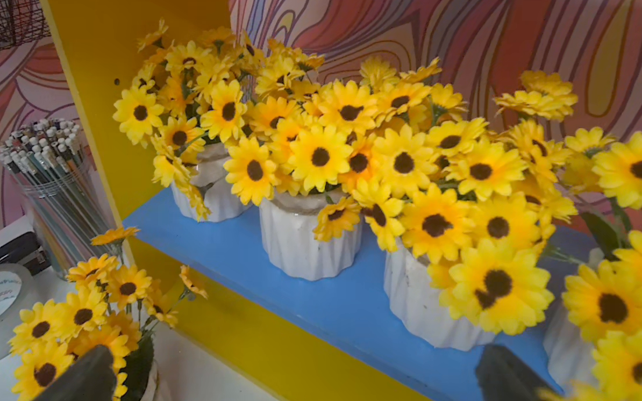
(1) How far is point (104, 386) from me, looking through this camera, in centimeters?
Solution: 8.8 centimeters
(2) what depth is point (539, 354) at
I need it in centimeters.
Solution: 30.2 centimeters
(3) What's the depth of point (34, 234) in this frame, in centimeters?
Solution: 51.6 centimeters
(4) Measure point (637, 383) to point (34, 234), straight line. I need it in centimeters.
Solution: 61.7 centimeters
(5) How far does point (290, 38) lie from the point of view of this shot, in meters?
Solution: 0.637 meters
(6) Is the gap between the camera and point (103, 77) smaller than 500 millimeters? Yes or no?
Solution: Yes
